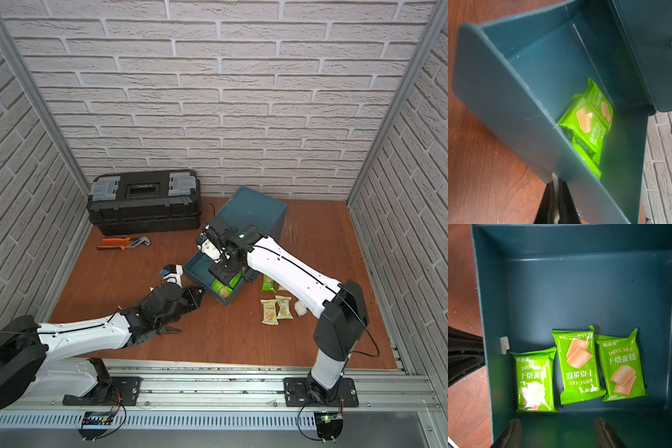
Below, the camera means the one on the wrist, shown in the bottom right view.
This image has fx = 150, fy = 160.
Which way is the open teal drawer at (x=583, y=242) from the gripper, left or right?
Right
